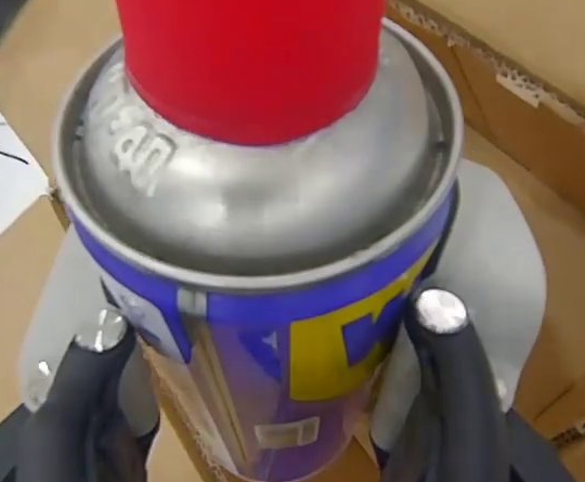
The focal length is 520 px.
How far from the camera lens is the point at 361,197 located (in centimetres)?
7.2

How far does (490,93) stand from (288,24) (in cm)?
22.1

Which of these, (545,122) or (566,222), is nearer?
(545,122)

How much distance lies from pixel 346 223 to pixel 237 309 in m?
0.02

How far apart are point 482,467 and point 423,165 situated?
0.04 meters

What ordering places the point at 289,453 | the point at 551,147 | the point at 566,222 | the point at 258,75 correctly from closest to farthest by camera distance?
the point at 258,75, the point at 289,453, the point at 551,147, the point at 566,222

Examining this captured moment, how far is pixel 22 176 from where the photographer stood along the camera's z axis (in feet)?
5.54

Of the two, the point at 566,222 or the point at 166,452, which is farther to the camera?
the point at 566,222

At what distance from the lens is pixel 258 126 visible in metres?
0.07

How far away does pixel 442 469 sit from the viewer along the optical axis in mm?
69

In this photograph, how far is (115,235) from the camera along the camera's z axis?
2.85 inches

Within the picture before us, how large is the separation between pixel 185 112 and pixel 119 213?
0.060ft

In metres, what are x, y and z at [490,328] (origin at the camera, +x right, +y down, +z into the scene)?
(0.034, 0.015, 0.091)

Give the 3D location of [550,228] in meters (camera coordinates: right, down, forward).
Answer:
(0.164, -0.008, 0.333)

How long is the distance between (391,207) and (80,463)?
5.5cm

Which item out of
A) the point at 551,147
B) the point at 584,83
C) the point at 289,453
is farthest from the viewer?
the point at 551,147

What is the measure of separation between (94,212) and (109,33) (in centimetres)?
30.3

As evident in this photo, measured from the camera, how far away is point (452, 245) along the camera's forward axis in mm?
100

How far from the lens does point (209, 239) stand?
70 millimetres

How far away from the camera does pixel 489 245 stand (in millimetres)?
99

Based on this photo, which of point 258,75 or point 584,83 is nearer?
point 258,75

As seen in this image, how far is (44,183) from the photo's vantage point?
1623 millimetres

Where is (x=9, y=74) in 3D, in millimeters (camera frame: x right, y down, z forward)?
(-212, -123, 366)
